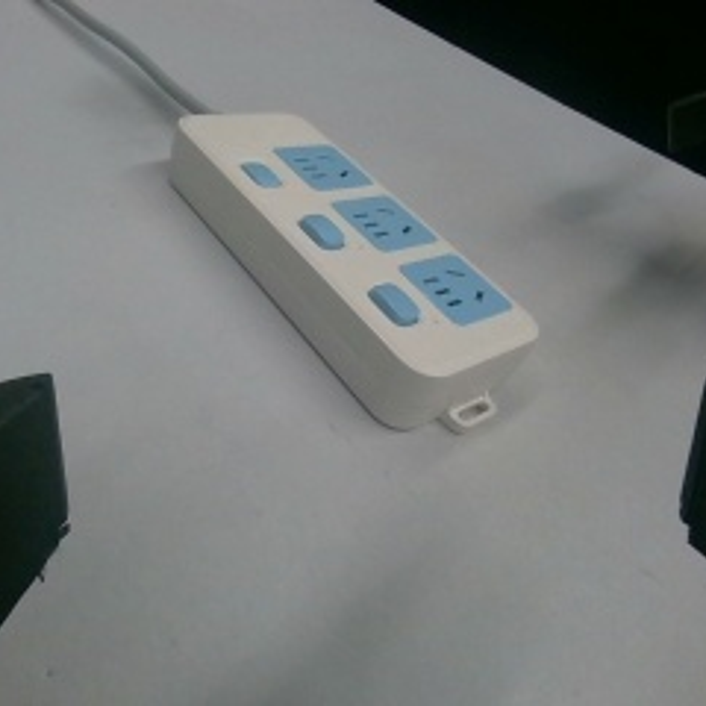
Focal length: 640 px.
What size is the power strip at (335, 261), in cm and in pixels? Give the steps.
Actual size ≈ 16.9 cm
Edge pixels: (181, 125), (492, 400)
Size in pixels = sqrt((492 - 181)^2 + (400 - 125)^2) = 415 px
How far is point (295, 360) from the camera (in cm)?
22.7
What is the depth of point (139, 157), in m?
0.29
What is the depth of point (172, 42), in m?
0.40
